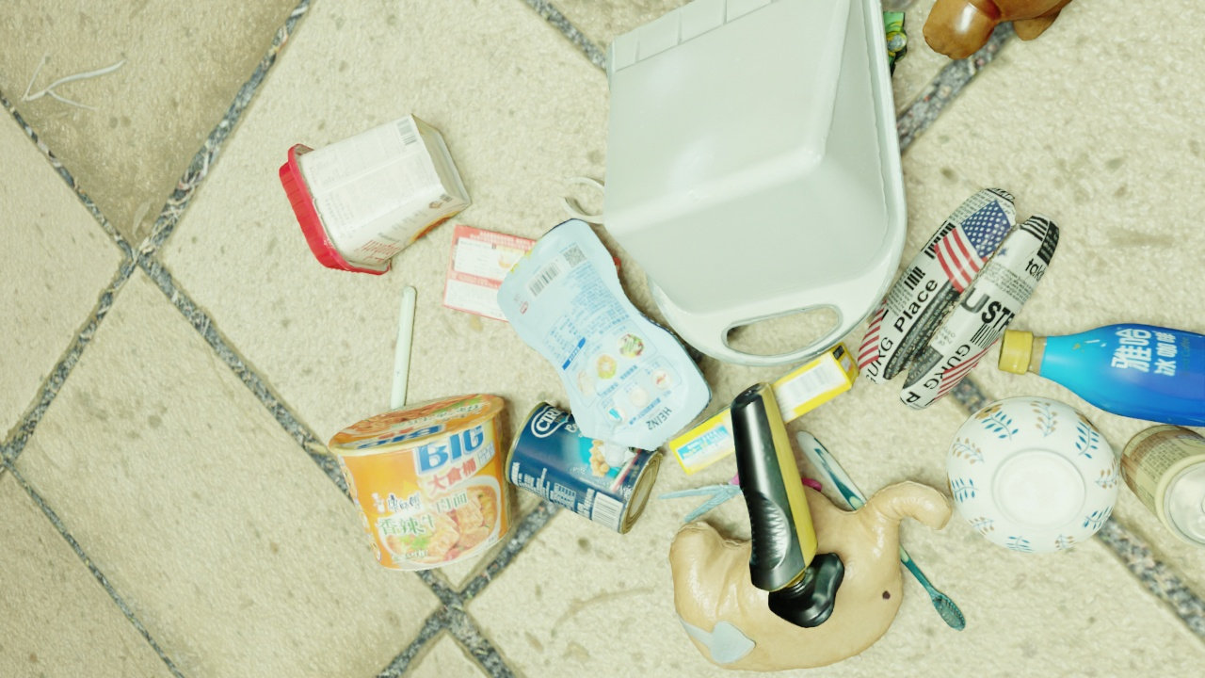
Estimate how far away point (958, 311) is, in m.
0.587
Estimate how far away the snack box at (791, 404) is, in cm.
65.7
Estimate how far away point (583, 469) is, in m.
0.683
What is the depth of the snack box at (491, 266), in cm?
75.1
